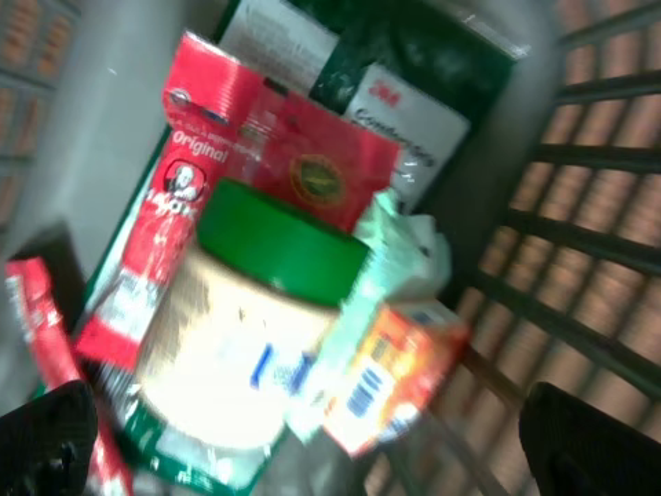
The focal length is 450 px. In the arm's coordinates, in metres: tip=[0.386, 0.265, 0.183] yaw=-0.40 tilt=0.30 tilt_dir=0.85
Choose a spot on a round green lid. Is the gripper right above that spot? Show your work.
Round green lid: at (288, 250)
Where the gripper would land: (283, 310)
Gap right in the picture ≈ 0.001 m
Gap up in the picture ≈ 0.022 m
Picture right, in the arm's axes = (cos(yaw), sin(yaw)) = (cos(-0.40), sin(-0.40)) = (0.921, -0.389)
Picture up, in the arm's axes = (-sin(yaw), cos(yaw)) = (0.389, 0.921)
Move = gap right × picture right + gap up × picture up = 0.001 × (0.921, -0.389) + 0.022 × (0.389, 0.921) = (0.009, 0.020) m
Target = tip + move = (0.386, 0.265) + (0.009, 0.020) = (0.395, 0.285) m
Distance to move = √(0.009² + 0.020²) = 0.022 m
Lined up (within 0.02 m)? 0.022 ≥ 0.02, so no
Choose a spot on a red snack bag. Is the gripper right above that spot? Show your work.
Red snack bag: at (28, 280)
Where the gripper would land: (283, 310)
Gap right in the picture ≈ -0.125 m
Gap up in the picture ≈ -0.005 m (measured in the arm's xy plane; from this camera angle, the point appears above the landing spot)
Picture right, in the arm's axes = (cos(yaw), sin(yaw)) = (cos(-0.40), sin(-0.40)) = (0.921, -0.389)
Picture up, in the arm's axes = (-sin(yaw), cos(yaw)) = (0.389, 0.921)
Move = gap right × picture right + gap up × picture up = -0.125 × (0.921, -0.389) + (-0.005) × (0.389, 0.921) = (-0.117, 0.044) m
Target = tip + move = (0.386, 0.265) + (-0.117, 0.044) = (0.269, 0.309) m
Distance to move = √((-0.117)² + 0.044²) = 0.125 m
Lined up (within 0.02 m)? 0.125 ≥ 0.02, so no
